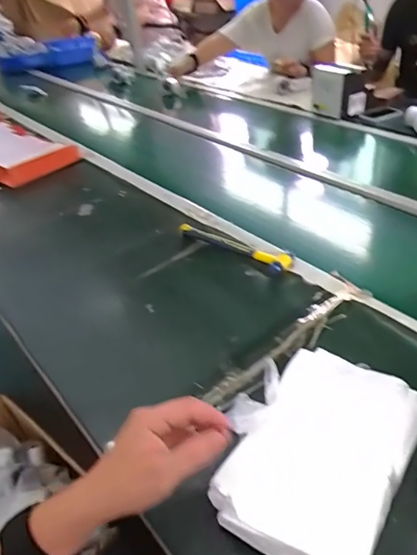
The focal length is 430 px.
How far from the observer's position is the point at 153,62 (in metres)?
2.097

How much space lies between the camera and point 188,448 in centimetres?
36.7

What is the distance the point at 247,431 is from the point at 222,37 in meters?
1.809

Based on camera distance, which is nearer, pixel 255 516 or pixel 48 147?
pixel 255 516

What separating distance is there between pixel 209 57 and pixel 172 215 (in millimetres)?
1229

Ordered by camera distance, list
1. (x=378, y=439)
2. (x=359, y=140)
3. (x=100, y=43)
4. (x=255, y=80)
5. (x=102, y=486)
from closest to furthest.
(x=102, y=486) → (x=378, y=439) → (x=359, y=140) → (x=255, y=80) → (x=100, y=43)

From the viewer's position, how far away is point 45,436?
40.54 inches

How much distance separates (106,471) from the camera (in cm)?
36.4

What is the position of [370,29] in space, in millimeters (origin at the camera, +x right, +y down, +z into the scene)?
(580, -886, 1464)

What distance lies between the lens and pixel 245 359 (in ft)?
2.033

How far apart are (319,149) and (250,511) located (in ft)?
4.323

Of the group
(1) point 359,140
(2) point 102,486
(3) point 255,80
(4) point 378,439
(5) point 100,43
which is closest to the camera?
(2) point 102,486

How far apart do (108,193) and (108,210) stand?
8.9cm

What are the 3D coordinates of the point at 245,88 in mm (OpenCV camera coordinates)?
(167, -812, 1830)

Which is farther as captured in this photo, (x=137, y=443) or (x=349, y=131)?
(x=349, y=131)

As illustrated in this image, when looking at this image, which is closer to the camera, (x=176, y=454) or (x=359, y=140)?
(x=176, y=454)

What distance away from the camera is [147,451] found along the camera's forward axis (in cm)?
36.5

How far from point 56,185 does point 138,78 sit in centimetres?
120.8

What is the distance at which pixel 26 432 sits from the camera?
103.3 cm

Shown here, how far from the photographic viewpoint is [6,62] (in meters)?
2.299

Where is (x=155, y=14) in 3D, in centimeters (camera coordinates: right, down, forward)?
(-27.0, -140.6, 233.3)

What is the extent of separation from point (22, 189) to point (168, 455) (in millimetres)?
981

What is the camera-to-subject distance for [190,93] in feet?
6.258
